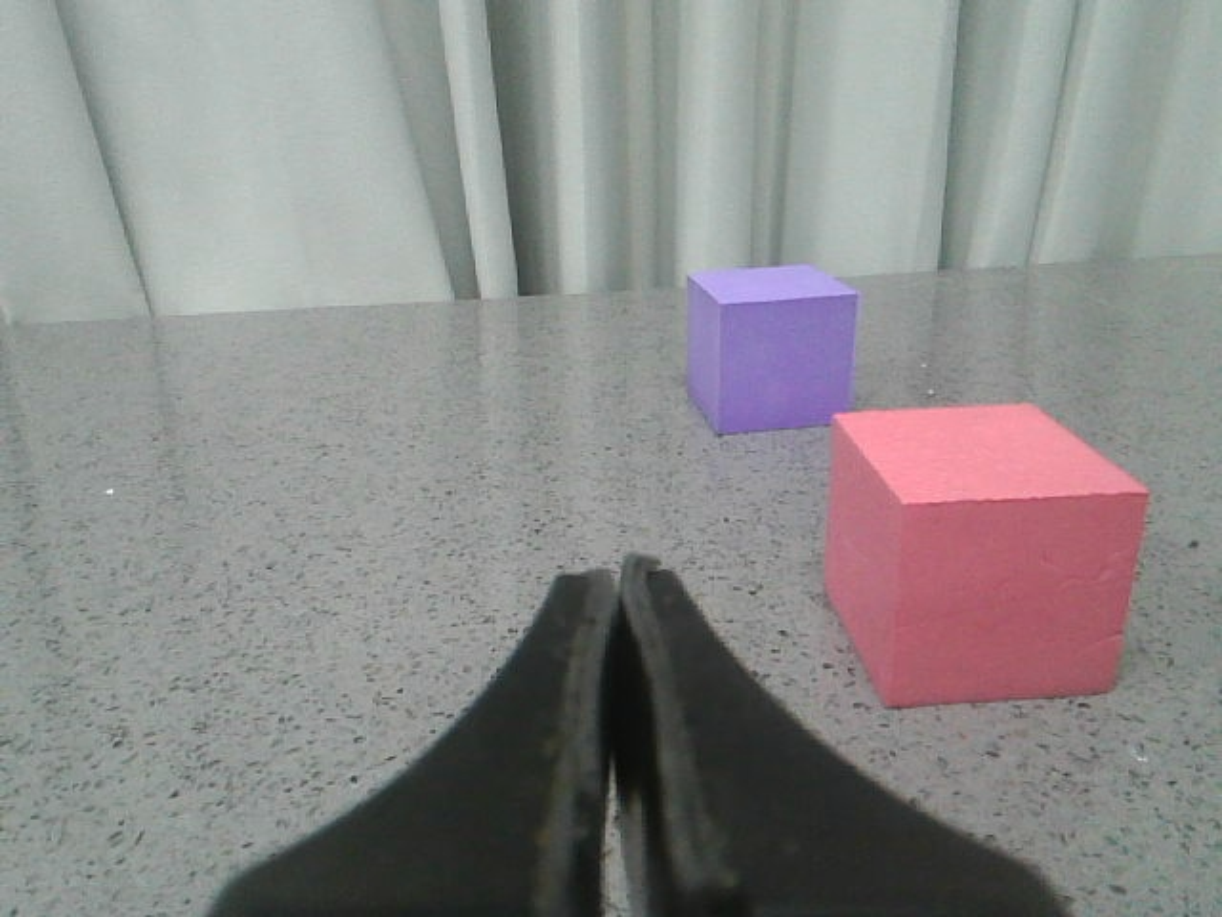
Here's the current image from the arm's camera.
I'd like to know the width of the pink-red cube near (978, 551). Tell me briefly.
Close to 3.3 in.
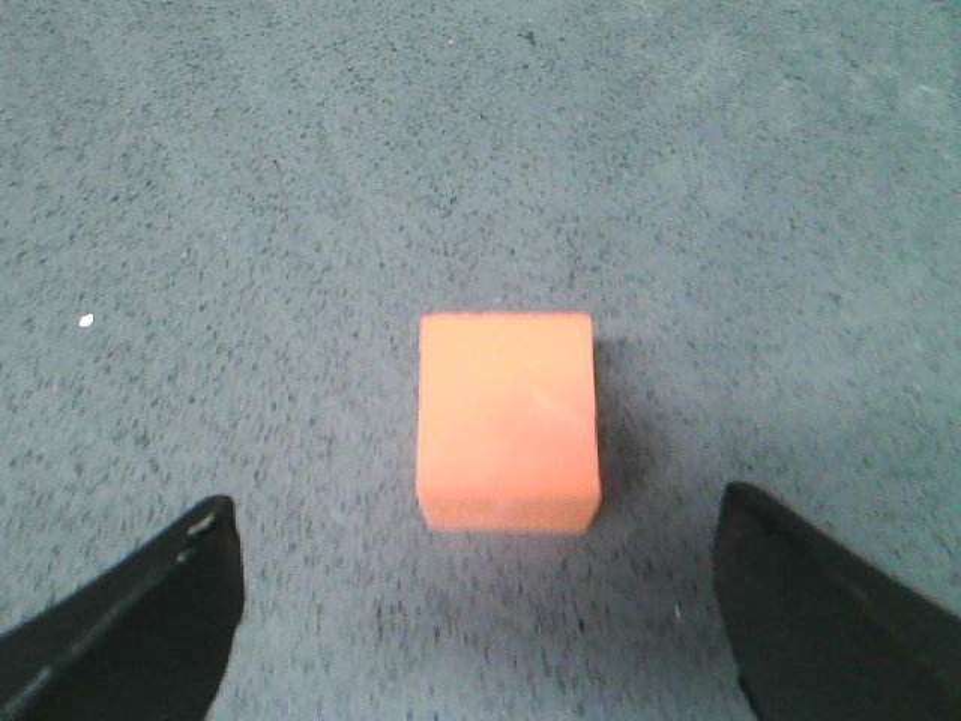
I'd like to know the width of the orange cube near (506, 419). Tell me briefly.
Close to 2.3 in.
